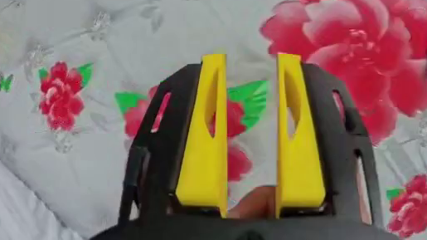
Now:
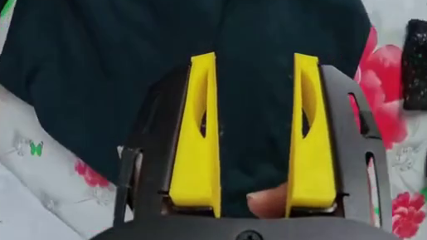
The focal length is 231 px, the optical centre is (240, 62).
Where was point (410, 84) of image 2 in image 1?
out of view
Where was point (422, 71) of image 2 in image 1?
out of view
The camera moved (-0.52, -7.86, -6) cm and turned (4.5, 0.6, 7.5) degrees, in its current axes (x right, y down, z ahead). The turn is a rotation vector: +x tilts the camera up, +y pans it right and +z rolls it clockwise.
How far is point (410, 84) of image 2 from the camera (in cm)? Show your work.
Same point in image 1: out of view, so can't triangulate
Depth by eye ≈ 31.9 cm
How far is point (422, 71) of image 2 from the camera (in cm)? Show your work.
Same point in image 1: out of view, so can't triangulate
Depth by eye ≈ 32.0 cm
